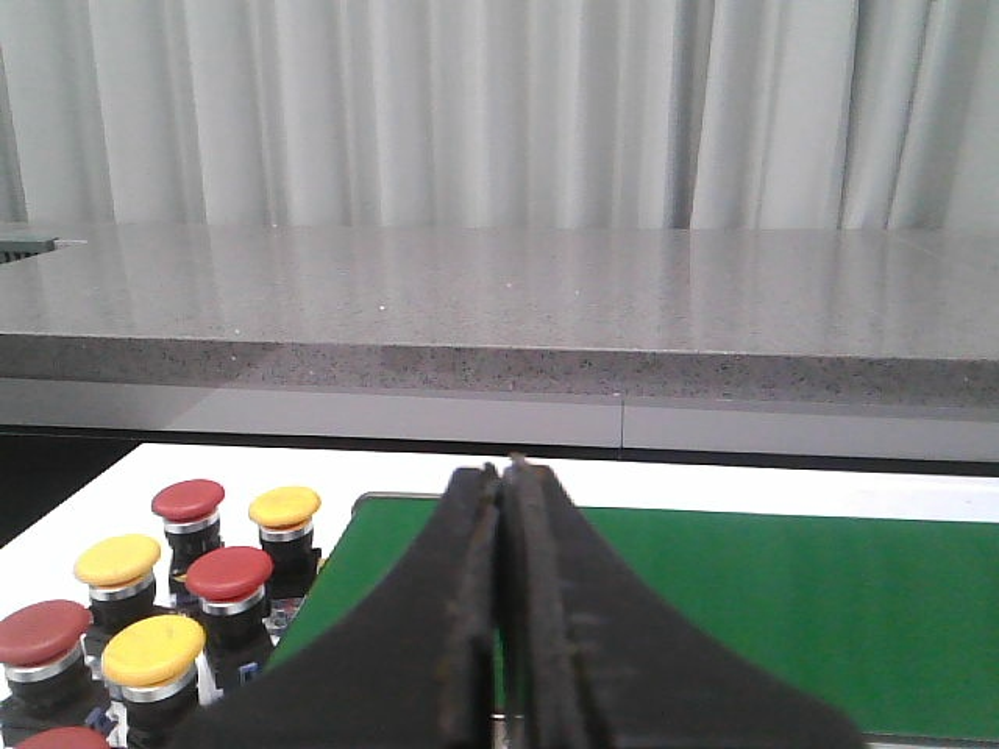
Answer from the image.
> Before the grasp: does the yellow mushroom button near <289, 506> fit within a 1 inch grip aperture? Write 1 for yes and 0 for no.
0
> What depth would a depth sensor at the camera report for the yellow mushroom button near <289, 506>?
16.3 inches
